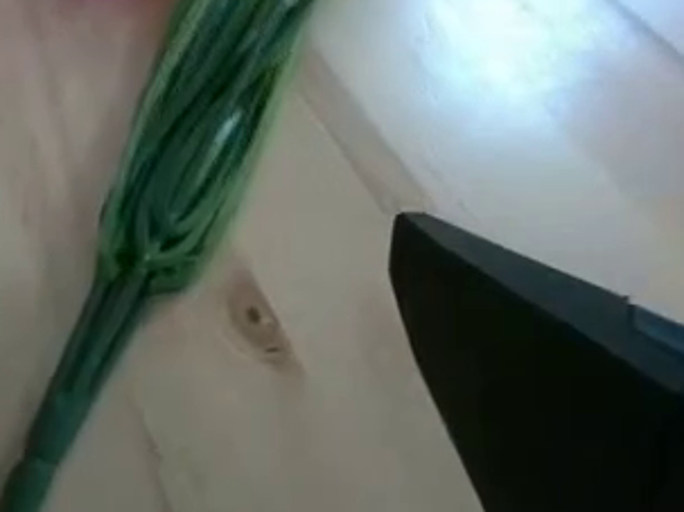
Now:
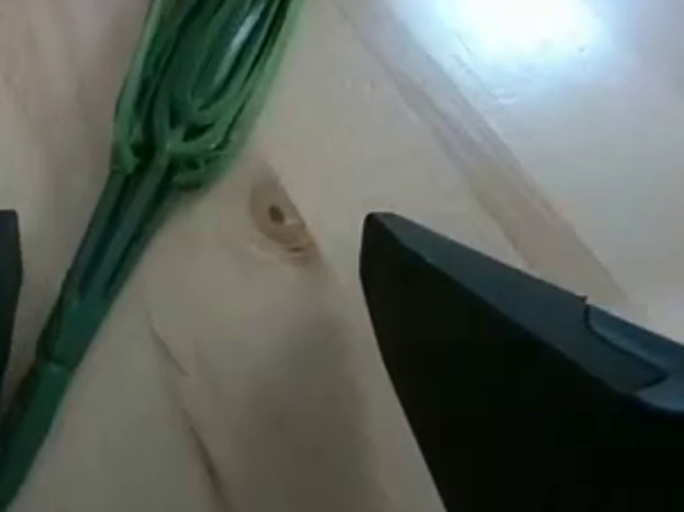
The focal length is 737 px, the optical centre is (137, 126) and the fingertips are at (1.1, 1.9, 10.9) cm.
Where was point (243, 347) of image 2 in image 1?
[221, 443]
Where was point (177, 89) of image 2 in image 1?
[156, 201]
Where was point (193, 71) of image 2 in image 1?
[171, 182]
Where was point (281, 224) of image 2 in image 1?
[257, 324]
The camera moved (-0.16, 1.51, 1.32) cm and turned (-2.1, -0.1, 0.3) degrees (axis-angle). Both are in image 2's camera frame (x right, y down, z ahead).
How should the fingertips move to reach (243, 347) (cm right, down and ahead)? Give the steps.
In image 1: (221, 443)
Lens distortion: small
Corrected for the turn = (221, 443) rotated by (2.1, 0.1, -0.3) degrees = (223, 411)
Disparity in y = 411 - 347 = 64 px
Pixels from centre = 411 - 126 = 285 px
Depth = (focal length × move down - pixels from centre × move ahead) / disparity = (737 × 1.51 - 285 × 1.32) / 64 = (1112.87 - 376.2) / 64 = 736.67 / 64 = 11.5 cm
Right of the camera = (x - centre x) × depth / focal length = (243 - 137) × 11.5 / 737 = 1.7 cm
Down from the camera = (y - centre y) × depth / focal length = (347 - 126) × 11.5 / 737 = 3.4 cm
From the fingertips = (right, down, depth) - fingertips = (1.7, 3.4, 11.5) - (1.1, 1.9, 10.9) = (0.6, 1.5, 0.6) cm
If I closed now, would that point be between the fingertips? maybe
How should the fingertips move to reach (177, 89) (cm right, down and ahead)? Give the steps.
In image 1: (156, 201)
Lens distortion: small
Corrected for the turn = (156, 201) rotated by (2.1, 0.1, -0.3) degrees = (158, 174)
Disparity in y = 174 - 89 = 85 px
Pixels from centre = 174 - 126 = 48 px
Depth = (focal length × move down - pixels from centre × move ahead) / disparity = (737 × 1.51 - 48 × 1.32) / 85 = (1112.87 - 63.36) / 85 = 1049.51 / 85 = 12.3 cm
Right of the camera = (x - centre x) × depth / focal length = (177 - 137) × 12.3 / 737 = 0.7 cm
Down from the camera = (y - centre y) × depth / focal length = (89 - 126) × 12.3 / 737 = -0.6 cm
From the fingertips = (right, down, depth) - fingertips = (0.7, -0.6, 12.3) - (1.1, 1.9, 10.9) = (-0.4, -2.5, 1.4) cm
If I closed now, would that point be between the fingertips? no
